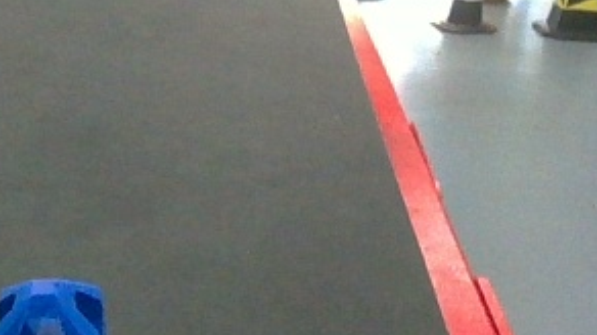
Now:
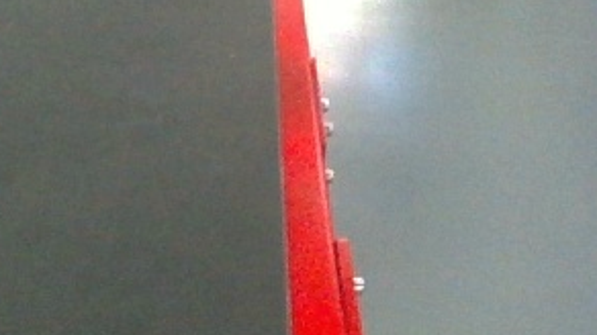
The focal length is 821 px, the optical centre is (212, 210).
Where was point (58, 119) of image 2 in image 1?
[184, 166]
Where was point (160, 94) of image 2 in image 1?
[274, 149]
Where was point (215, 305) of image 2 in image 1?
[377, 329]
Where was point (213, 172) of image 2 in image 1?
[343, 216]
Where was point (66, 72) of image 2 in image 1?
[180, 126]
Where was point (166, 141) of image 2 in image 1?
[291, 189]
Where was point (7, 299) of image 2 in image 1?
[179, 316]
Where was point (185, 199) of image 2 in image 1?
[323, 238]
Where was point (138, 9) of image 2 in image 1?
[234, 75]
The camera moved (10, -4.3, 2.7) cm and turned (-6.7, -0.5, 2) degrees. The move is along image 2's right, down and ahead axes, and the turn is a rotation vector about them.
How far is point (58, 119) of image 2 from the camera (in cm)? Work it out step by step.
Match in image 1: (184, 166)
Lens distortion: small
Corrected for the turn = (184, 166) rotated by (6.7, 0.5, -2) degrees = (188, 70)
Parallax in x = 188 - 58 = 130 px
Pixels from centre = 188 - 212 = -24 px
Depth = (focal length * move right - pixels from centre * move ahead) / parallax = (821 * 10 - (-24) * 2.7) / 130 = (8210 - (-64.8)) / 130 = 8274.8 / 130 = 63.7 cm
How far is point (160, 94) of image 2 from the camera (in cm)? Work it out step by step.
Match in image 1: (274, 149)
Lens distortion: small
Corrected for the turn = (274, 149) rotated by (6.7, 0.5, -2) degrees = (278, 49)
Parallax in x = 278 - 160 = 118 px
Pixels from centre = 278 - 212 = 66 px
Depth = (focal length * move right - pixels from centre * move ahead) / parallax = (821 * 10 - 66 * 2.7) / 118 = (8210 - 178.2) / 118 = 8031.8 / 118 = 68.1 cm
